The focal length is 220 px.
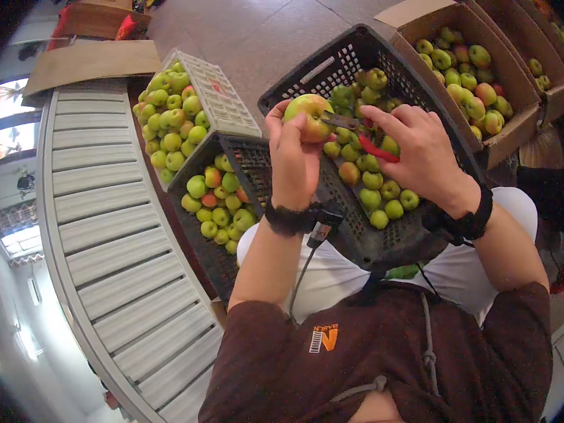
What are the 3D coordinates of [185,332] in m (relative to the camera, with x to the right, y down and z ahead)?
(-0.393, 0.481, 0.708)

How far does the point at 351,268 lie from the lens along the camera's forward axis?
42.4 centimetres

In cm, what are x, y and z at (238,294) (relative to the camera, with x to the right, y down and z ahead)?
(-7.1, 13.3, 32.5)

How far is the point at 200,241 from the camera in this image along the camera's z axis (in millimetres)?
786

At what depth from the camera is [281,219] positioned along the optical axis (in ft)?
0.911

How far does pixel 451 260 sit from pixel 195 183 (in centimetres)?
78.3

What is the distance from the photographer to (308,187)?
270mm

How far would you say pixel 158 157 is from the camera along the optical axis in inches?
27.33

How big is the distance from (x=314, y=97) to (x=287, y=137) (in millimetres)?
69

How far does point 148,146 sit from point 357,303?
899 mm

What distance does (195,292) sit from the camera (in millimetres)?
897

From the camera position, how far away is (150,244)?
82.5 cm

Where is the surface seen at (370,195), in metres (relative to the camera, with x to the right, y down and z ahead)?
(0.277, -0.050, 0.639)

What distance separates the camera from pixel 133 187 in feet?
3.219

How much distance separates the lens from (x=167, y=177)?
2.482 ft
